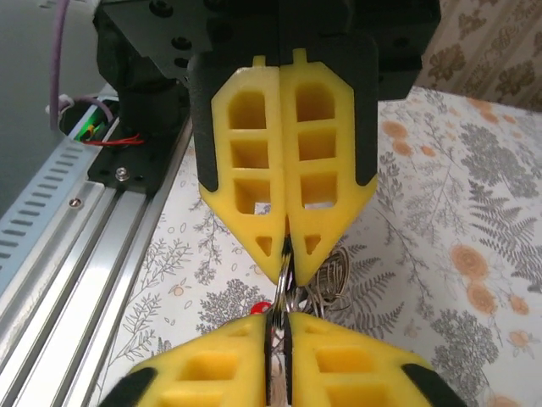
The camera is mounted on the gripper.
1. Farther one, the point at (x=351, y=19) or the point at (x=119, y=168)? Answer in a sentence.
When the point at (x=351, y=19) and the point at (x=119, y=168) are compared by camera distance, the farther is the point at (x=119, y=168).
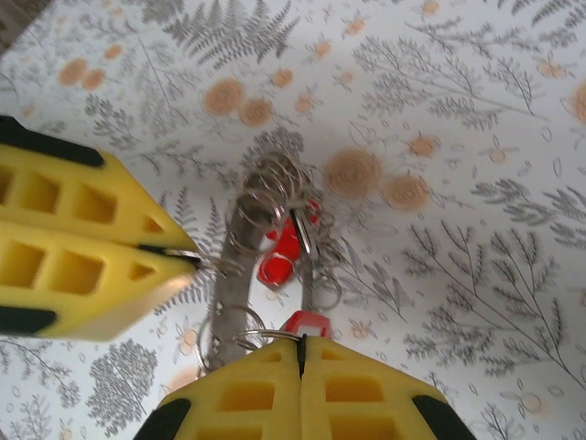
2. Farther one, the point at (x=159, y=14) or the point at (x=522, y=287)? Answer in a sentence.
When the point at (x=159, y=14) and the point at (x=522, y=287) are compared by camera distance, the farther is the point at (x=159, y=14).
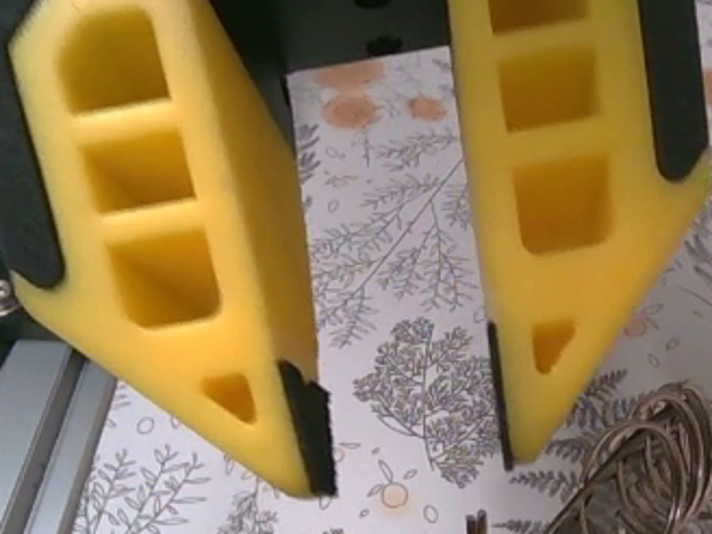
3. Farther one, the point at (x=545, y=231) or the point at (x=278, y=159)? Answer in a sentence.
When the point at (x=545, y=231) and the point at (x=278, y=159) are compared by camera distance, the farther is the point at (x=278, y=159).
